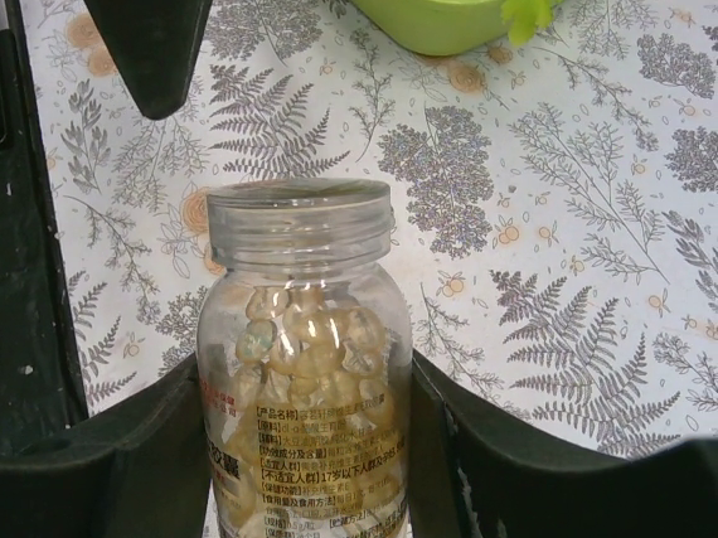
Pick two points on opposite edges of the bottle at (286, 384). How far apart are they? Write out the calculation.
True size ≈ 4.5 cm
Endpoints: (202, 384), (408, 384)
Apparent size = 408 − 202 = 206 px
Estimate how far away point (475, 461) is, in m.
0.074
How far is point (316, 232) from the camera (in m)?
0.091
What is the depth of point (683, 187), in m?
0.372
